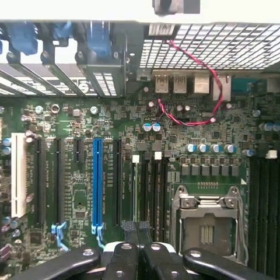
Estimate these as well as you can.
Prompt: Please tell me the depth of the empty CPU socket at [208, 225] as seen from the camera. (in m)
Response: About 0.247 metres.

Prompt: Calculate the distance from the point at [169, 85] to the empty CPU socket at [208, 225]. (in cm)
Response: About 15.3 centimetres.

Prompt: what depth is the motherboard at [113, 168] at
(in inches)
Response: About 9.4 inches.

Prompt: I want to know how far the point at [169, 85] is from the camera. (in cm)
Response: About 23.9 centimetres.

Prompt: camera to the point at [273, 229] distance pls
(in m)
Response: About 0.251 metres.

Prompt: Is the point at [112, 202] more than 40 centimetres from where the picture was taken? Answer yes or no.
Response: No.

